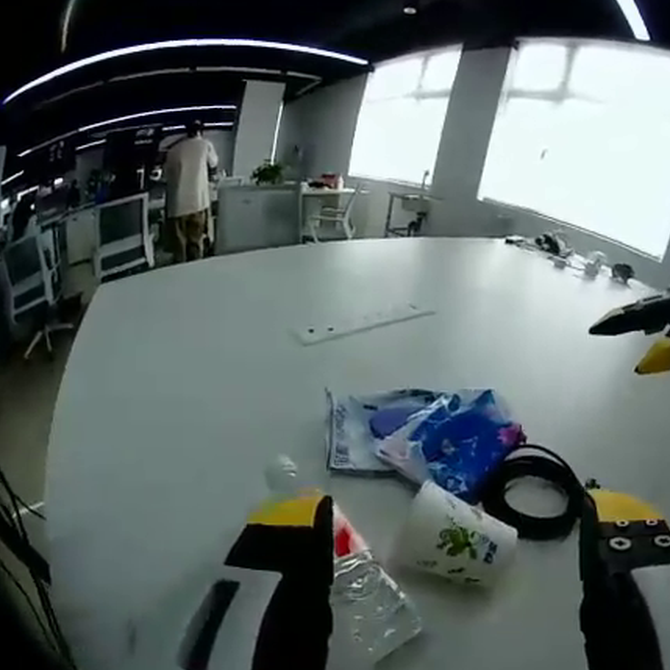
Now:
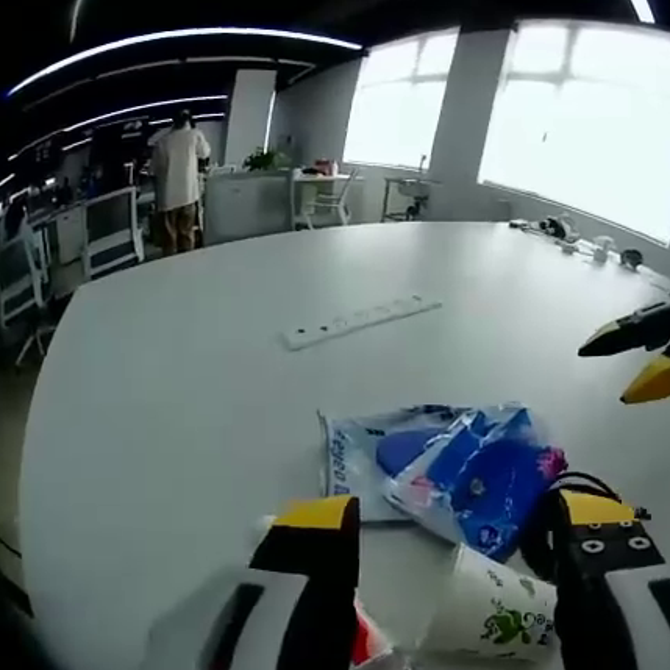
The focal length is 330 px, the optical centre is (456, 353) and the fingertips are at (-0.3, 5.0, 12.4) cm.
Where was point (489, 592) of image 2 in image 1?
[444, 511]
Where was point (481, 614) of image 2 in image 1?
[436, 527]
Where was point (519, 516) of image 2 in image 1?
[481, 471]
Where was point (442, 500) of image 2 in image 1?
[417, 454]
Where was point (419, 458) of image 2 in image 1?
[403, 427]
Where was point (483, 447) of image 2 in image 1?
[452, 417]
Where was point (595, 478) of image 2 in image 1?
[552, 452]
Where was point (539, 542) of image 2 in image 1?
[498, 496]
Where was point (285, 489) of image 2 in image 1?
[295, 446]
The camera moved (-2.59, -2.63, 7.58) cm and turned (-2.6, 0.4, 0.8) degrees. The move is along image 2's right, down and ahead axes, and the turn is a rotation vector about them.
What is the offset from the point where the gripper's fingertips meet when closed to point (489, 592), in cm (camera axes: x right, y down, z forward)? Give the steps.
In image 1: (444, 511)
Lens distortion: too large to triangulate
Depth ≈ 14.2 cm
Right of the camera ≈ 1.8 cm
Down from the camera ≈ 12.8 cm
Offset = (right, down, depth) − fingertips = (1.8, 12.8, 14.2) − (-0.3, 5.0, 12.4) = (2.1, 7.8, 1.8) cm
Between the fingers? no
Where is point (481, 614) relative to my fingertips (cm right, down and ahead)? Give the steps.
In image 1: (436, 527)
Lens distortion: too large to triangulate
Depth ≈ 13.2 cm
Right of the camera ≈ 1.3 cm
Down from the camera ≈ 13.6 cm
Offset = (right, down, depth) − fingertips = (1.3, 13.6, 13.2) − (-0.3, 5.0, 12.4) = (1.6, 8.6, 0.8) cm
Between the fingers? no
